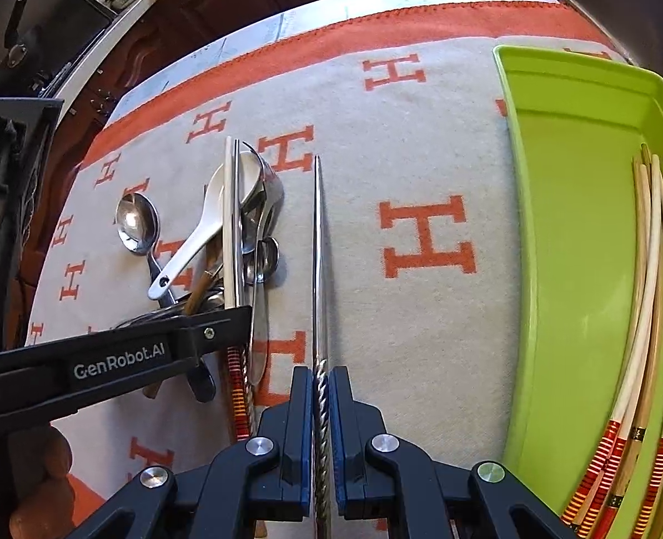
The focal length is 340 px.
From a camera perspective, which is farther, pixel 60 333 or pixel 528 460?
pixel 60 333

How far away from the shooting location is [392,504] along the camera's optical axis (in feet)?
0.205

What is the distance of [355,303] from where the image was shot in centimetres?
16.9

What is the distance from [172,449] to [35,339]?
11.37 inches

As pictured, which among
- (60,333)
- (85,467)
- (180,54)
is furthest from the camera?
(180,54)

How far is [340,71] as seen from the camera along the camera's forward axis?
0.813 ft

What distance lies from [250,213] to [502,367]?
162mm

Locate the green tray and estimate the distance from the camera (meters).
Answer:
[574,224], 0.141 meters

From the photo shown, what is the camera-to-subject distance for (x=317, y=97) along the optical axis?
0.243 m

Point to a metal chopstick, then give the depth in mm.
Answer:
(318, 259), 169 mm

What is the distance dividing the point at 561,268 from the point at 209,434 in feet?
0.677

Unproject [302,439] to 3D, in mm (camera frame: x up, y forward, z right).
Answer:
(-44, 80, -7)

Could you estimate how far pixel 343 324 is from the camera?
167 millimetres

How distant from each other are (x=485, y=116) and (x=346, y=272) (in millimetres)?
133

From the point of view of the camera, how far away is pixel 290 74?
0.272m

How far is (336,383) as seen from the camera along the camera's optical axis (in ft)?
0.346

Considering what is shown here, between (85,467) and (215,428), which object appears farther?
(85,467)

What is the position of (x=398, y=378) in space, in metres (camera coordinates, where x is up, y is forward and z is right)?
(-0.049, 0.148, 0.031)

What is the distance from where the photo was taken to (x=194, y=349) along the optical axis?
0.418 ft
